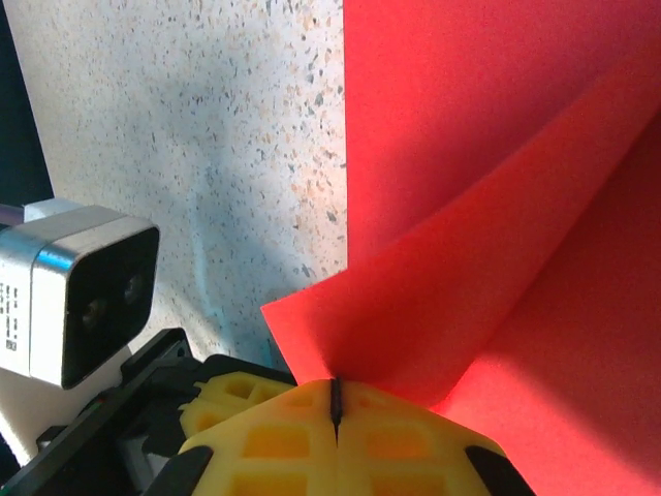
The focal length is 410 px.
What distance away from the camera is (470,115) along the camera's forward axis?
0.09 metres

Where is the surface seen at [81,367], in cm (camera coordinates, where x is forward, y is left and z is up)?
(11.3, 7.1, -3.3)

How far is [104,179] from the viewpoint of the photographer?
0.32 metres

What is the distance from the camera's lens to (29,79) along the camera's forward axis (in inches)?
17.89

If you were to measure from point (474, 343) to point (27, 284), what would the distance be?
108 millimetres

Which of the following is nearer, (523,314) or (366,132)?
(523,314)

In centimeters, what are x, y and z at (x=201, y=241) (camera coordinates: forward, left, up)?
(20.8, 6.7, 0.6)

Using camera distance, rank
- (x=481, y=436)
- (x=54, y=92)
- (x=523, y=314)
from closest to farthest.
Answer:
(x=481, y=436)
(x=523, y=314)
(x=54, y=92)

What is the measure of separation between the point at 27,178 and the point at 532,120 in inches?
25.20

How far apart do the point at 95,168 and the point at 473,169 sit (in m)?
0.34

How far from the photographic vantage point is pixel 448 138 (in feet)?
0.30

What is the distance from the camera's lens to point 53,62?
352mm

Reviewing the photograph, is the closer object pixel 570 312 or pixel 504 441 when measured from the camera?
pixel 570 312

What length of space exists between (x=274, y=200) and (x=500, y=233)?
93 mm

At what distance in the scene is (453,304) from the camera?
0.08 metres

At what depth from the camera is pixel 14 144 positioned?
1.695 ft

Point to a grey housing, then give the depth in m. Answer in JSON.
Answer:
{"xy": [77, 295], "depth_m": 0.102}

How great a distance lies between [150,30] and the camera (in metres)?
0.19
